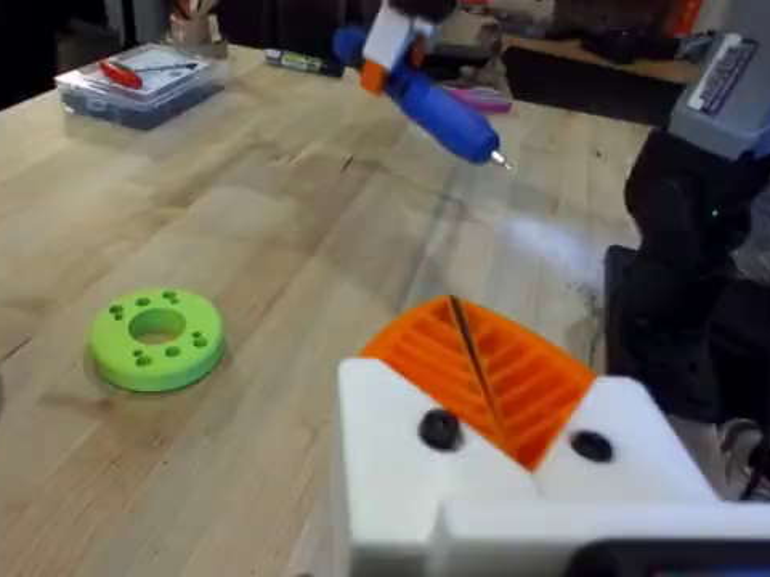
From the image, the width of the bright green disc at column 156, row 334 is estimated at 0.09 meters.
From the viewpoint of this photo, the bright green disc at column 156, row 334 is 0.41 meters away.
